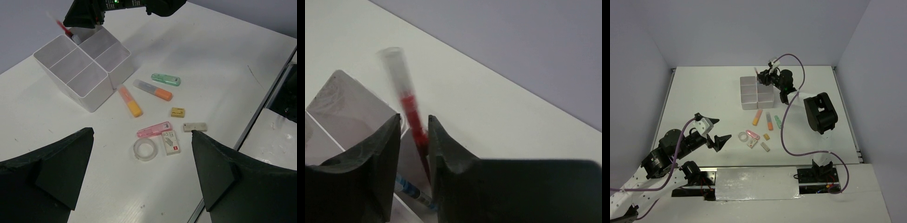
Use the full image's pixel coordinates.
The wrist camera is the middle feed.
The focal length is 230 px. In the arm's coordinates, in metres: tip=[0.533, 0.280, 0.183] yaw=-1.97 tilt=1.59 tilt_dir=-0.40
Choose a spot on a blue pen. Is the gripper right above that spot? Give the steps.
Blue pen: pixel (414, 192)
Where the gripper would land: (422, 197)
Offset right in the image ≈ -0.003 m
Offset up in the image ≈ -0.022 m, ignoring height (the point only appears above the landing spot because of the viewpoint)
Image right, in the arm's axes = (cos(yaw), sin(yaw)) = (cos(-1.97), sin(-1.97)) = (-0.389, -0.921)
Image up, in the arm's axes = (-sin(yaw), cos(yaw)) = (0.921, -0.389)
Move = offset right × image right + offset up × image up = -0.003 × (-0.389, -0.921) + (-0.022) × (0.921, -0.389) = (-0.019, 0.011) m
Target = tip + move = (0.533, 0.280) + (-0.019, 0.011) = (0.514, 0.291) m
Length of the move = √((-0.019)² + 0.011²) = 0.022 m
Lined up (within 0.02 m)? 0.022 ≥ 0.02, so no
